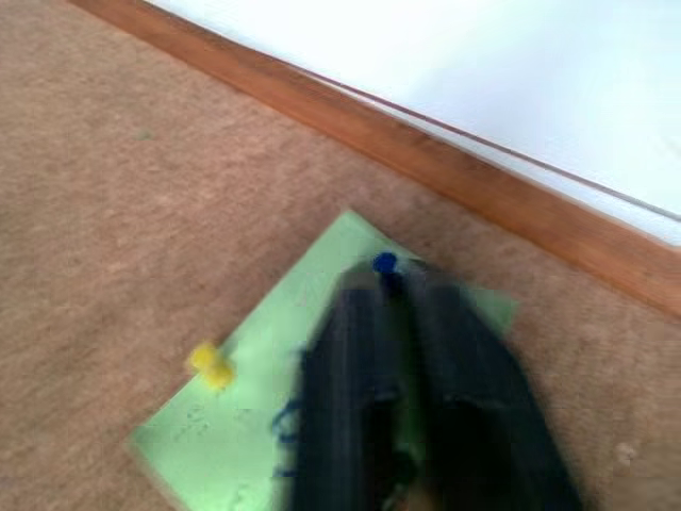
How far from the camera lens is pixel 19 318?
0.352 feet

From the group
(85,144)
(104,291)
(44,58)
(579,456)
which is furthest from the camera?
(44,58)

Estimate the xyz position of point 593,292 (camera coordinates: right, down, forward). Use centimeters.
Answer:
(6.3, 0.9, 10.3)

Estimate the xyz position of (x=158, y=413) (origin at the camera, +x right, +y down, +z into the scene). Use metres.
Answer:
(-0.039, 0.035, 0.092)

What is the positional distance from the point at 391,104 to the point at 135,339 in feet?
0.368

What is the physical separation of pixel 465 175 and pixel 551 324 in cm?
4.7

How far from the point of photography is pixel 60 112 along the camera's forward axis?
14.9 centimetres

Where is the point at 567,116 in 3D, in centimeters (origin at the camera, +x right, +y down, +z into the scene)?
(7.9, -4.7, 14.1)

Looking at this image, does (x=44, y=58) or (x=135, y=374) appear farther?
(x=44, y=58)

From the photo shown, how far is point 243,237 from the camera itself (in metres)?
0.116

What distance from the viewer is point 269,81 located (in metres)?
0.147

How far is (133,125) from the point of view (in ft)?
0.469

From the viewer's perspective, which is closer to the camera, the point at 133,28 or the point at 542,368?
the point at 542,368

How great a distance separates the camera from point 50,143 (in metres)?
0.141

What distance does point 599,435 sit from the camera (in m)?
0.086

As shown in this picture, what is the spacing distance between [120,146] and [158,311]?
65mm

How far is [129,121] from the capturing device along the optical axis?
0.472 feet

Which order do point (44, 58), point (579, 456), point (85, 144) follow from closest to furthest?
1. point (579, 456)
2. point (85, 144)
3. point (44, 58)

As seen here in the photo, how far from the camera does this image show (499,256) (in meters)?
0.109

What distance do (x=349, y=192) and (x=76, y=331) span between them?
8.1 cm

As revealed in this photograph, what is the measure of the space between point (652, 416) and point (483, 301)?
1.61 inches

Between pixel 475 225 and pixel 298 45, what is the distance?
111 millimetres

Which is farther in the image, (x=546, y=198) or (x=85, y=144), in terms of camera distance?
(x=85, y=144)
